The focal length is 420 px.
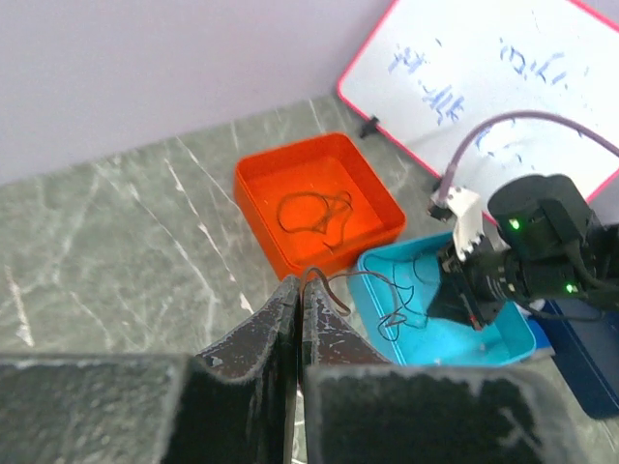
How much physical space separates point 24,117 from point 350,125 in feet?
1.536

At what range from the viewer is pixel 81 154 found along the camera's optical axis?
0.573 metres

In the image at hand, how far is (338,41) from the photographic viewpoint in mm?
672

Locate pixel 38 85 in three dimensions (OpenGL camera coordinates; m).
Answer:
(-0.305, 0.165, -0.474)

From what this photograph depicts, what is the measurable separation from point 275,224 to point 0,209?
342 mm

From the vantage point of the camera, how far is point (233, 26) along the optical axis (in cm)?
54.8

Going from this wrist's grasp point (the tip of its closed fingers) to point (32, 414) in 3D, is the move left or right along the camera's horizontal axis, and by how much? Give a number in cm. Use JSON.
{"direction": "left", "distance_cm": 1.9}

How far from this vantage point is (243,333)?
0.305 ft

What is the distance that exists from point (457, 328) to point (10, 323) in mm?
536

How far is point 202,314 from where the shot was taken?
0.503 m

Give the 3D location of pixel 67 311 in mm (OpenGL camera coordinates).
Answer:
(-273, -90, -475)

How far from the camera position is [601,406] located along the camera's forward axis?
50.6cm

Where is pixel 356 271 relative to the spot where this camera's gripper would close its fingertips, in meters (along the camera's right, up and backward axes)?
(0.061, -0.031, -0.376)

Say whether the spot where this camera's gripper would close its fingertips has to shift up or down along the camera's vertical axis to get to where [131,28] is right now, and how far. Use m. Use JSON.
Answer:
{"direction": "up", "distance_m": 0.250}

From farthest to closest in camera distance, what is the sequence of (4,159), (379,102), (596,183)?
(379,102)
(596,183)
(4,159)

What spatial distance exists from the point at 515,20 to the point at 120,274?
637 millimetres

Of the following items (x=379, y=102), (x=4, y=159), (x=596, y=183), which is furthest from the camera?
(x=379, y=102)

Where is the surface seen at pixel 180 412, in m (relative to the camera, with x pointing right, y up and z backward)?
(-0.010, -0.014, -0.032)

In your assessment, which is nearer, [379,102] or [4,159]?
[4,159]

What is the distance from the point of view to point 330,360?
7.7 centimetres

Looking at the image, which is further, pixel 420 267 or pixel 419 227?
pixel 419 227

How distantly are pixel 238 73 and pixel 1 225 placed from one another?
366 millimetres

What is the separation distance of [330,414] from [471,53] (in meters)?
0.692

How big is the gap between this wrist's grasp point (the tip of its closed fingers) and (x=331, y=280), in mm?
411

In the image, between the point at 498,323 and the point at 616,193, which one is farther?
the point at 616,193

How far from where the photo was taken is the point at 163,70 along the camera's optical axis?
0.544 metres

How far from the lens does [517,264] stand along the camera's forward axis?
0.409m
